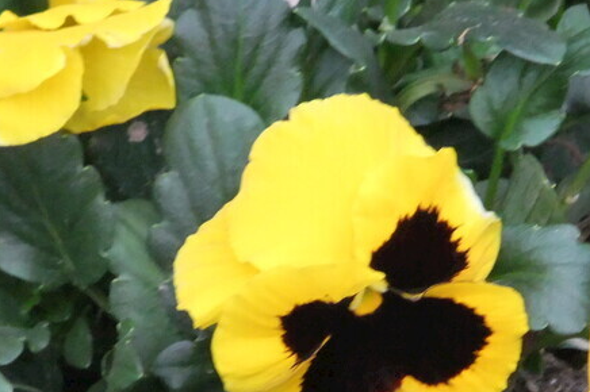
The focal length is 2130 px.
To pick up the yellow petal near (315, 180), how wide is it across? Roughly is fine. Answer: 4 cm
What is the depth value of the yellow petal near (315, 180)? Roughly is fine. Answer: Its depth is about 36 cm.
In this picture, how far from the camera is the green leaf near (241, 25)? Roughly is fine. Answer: Close to 40 cm.
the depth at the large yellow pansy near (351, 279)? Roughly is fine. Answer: 36 cm from the camera.
